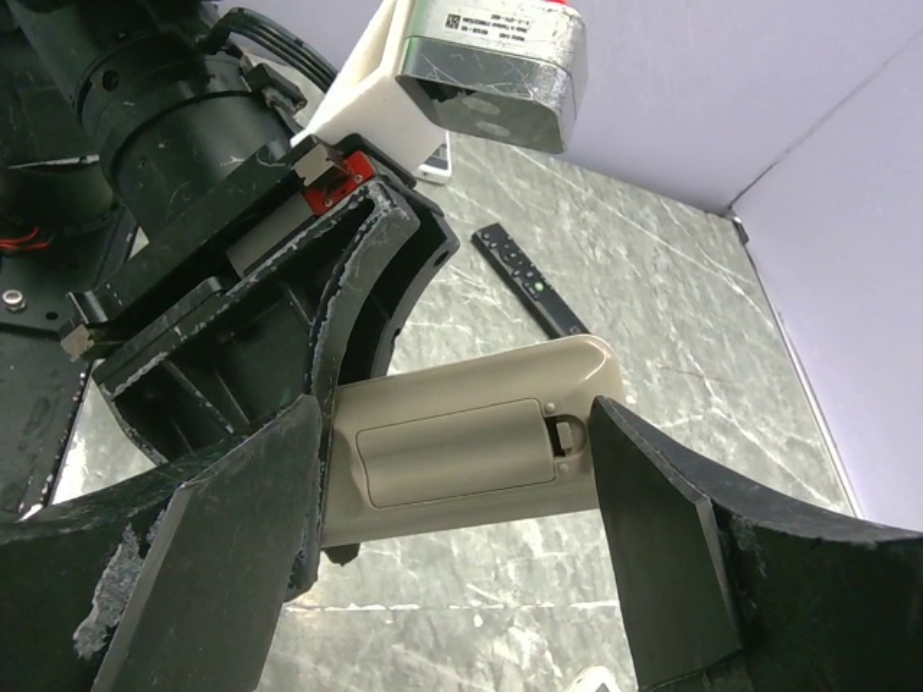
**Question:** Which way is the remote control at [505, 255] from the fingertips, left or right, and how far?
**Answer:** For the remote control at [505, 255]: 3.5 cm to the right.

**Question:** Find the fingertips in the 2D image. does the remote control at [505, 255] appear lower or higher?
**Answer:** In the 2D image, the remote control at [505, 255] appears higher than the fingertips.

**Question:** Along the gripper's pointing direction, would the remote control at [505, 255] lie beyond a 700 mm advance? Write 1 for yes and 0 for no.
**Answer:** 0

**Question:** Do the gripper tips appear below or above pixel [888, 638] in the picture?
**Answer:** In the picture, the gripper tips are above pixel [888, 638].

